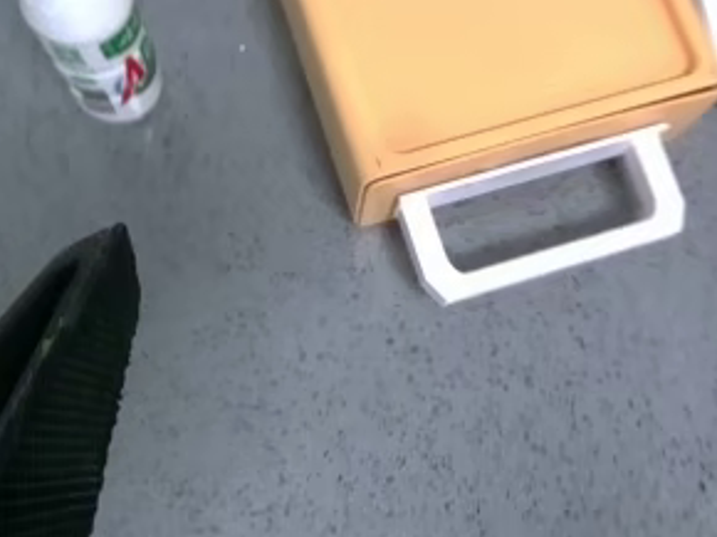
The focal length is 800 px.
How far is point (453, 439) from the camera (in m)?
0.426
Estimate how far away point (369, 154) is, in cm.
37.5
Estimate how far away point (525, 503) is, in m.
0.422
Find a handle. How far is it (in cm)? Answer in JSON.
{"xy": [453, 285], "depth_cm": 40.1}
